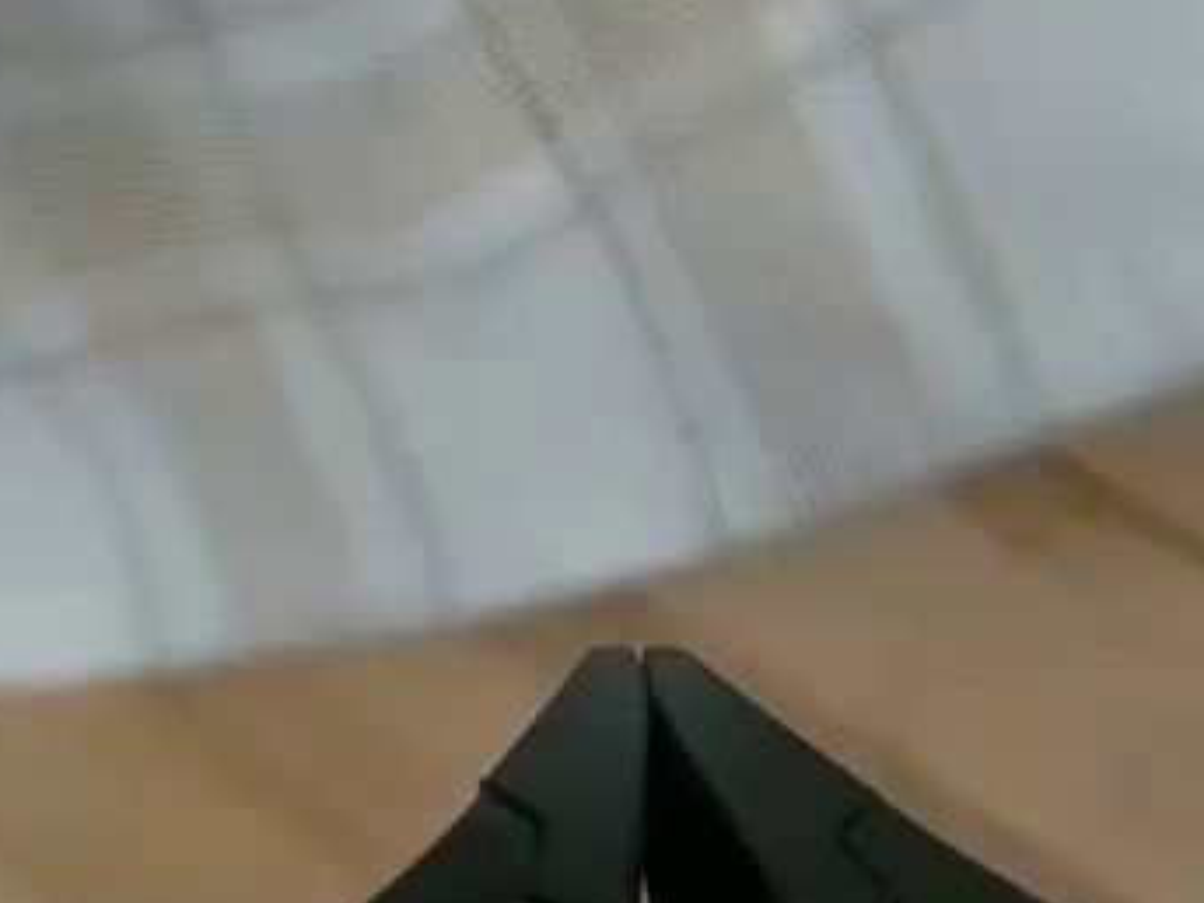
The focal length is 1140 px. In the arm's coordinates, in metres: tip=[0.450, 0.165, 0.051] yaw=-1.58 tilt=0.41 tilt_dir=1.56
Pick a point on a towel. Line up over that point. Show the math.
Towel: pixel (467, 243)
Spot straight below the gripper: (766, 504)
Offset right in the picture ≈ -0.043 m
Offset up in the picture ≈ 0.033 m
Picture right, in the arm's axes = (cos(yaw), sin(yaw)) = (cos(-1.58), sin(-1.58)) = (-0.009, -1.000)
Picture up, in the arm's axes = (-sin(yaw), cos(yaw)) = (1.000, -0.009)
Move = offset right × picture right + offset up × picture up = -0.043 × (-0.009, -1.000) + 0.033 × (1.000, -0.009) = (0.033, 0.043) m
Goal = tip + move = (0.450, 0.165) + (0.033, 0.043) = (0.483, 0.208) m
Length of the move = √(0.033² + 0.043²) = 0.054 m
Lined up to begin with (within 0.02 m)? 0.054 ≥ 0.02, so no
